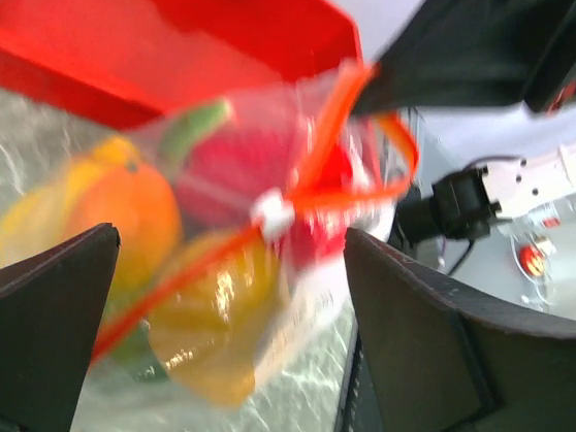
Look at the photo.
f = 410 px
Where's the food at (x=131, y=197) relative to the claw, left or right?
Answer:
left
From the jaws, how far left or right is the bag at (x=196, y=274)? Give it in millimeters.
Answer:
16mm to the left
how far ahead along the gripper direction is the food at (x=131, y=197)
Give it in millimeters.
Answer:
37mm
